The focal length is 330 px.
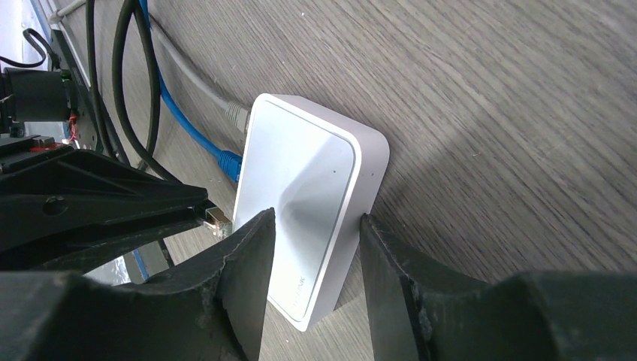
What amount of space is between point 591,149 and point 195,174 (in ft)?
0.78

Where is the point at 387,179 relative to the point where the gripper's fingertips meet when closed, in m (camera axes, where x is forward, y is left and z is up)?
(-0.008, -0.033, 0.018)

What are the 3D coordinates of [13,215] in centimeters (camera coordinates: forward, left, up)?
(13.1, 12.5, -1.4)

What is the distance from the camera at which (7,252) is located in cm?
14.4

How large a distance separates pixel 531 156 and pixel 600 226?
0.092 ft

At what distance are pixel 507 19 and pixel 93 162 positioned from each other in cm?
21.9

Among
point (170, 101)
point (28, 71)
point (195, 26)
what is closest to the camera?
point (195, 26)

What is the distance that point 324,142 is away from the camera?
5.18 inches

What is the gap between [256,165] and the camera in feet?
0.53

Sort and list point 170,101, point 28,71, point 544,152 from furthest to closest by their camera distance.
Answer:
point 28,71
point 170,101
point 544,152

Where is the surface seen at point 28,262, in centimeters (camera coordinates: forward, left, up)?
(14.5, 13.1, -3.6)

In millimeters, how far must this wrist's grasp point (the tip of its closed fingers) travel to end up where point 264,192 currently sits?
30

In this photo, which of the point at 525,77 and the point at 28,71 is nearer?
the point at 525,77

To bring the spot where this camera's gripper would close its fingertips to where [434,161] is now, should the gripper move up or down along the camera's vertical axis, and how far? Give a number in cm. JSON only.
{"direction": "up", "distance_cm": 2.5}

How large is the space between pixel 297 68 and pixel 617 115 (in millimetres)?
129

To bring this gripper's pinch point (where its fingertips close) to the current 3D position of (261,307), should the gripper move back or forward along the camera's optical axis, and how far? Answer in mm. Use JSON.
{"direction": "back", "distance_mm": 32}

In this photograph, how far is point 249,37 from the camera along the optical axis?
0.619 ft

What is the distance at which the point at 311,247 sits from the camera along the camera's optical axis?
0.14 metres

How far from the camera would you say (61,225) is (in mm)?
148

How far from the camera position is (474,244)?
12.2 centimetres

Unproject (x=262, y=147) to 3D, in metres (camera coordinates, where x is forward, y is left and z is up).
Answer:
(0.157, 0.028, 0.016)

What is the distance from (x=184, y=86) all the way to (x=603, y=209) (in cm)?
25.2

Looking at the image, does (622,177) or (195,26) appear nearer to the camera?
(622,177)

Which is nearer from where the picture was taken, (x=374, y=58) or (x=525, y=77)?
(x=525, y=77)

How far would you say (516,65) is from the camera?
0.10 meters

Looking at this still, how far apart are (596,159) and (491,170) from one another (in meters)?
0.03

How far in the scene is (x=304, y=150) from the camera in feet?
0.46
